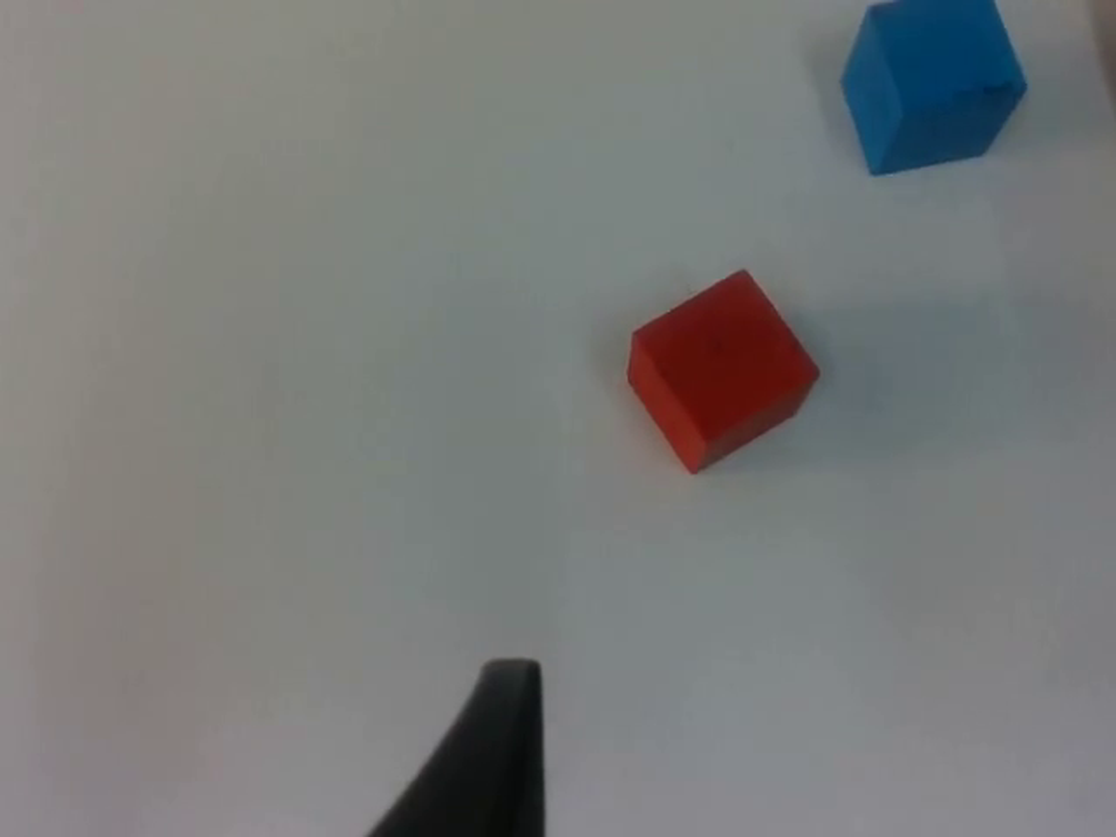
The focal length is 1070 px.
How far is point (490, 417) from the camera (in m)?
0.432
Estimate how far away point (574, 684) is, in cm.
39.9
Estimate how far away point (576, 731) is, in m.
0.394
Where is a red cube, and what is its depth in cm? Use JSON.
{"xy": [722, 368], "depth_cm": 38.3}
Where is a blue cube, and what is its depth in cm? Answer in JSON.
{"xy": [932, 82], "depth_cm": 41.6}
